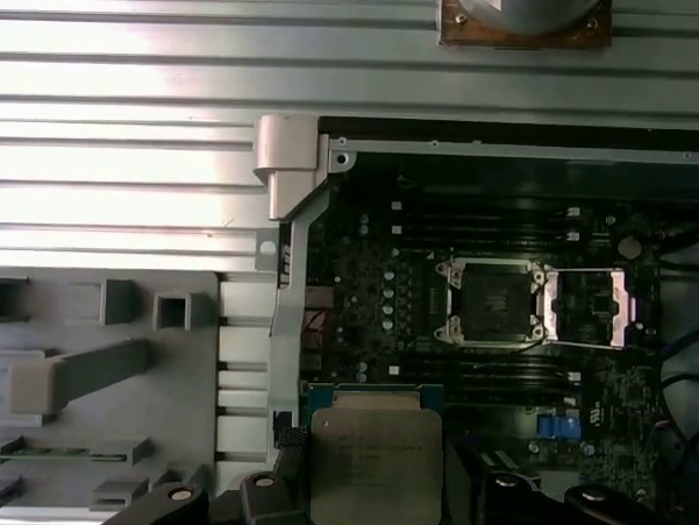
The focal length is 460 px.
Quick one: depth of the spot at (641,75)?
427 mm

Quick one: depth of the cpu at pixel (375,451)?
148 mm

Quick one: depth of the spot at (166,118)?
425 mm

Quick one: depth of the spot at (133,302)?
408 mm

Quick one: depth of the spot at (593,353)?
389 mm

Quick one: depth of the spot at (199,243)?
418 mm

